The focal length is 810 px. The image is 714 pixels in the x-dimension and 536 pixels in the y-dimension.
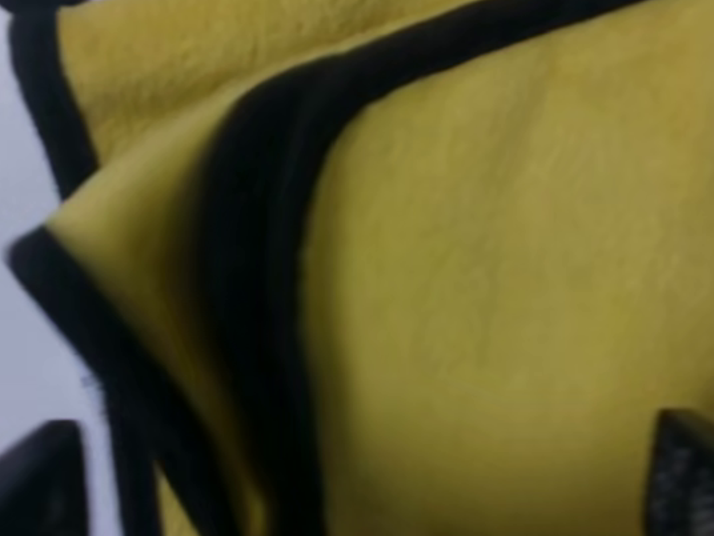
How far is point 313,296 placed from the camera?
171mm

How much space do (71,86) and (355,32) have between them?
0.058 m

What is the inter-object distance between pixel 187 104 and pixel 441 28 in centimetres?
5.3

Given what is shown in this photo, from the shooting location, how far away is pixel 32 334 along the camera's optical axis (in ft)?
0.631

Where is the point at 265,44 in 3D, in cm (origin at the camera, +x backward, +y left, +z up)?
(-16.3, 1.8, 4.5)

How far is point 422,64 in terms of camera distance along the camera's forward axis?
16.2 centimetres

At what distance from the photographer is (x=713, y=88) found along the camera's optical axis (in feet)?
0.518

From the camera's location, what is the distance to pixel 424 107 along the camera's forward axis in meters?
0.164

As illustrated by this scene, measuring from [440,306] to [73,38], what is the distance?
0.092 meters

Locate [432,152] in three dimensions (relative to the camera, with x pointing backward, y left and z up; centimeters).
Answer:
(-16.5, -1.5, 2.3)

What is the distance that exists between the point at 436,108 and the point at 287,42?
0.033m

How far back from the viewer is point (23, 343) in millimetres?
193

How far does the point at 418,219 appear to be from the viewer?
0.167 m

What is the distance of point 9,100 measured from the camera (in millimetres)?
180

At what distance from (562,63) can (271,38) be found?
0.190ft

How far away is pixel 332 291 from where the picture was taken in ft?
0.560

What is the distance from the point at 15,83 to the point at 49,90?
18 mm

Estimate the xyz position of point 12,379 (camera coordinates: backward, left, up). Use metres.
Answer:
(-0.195, 0.083, -0.027)
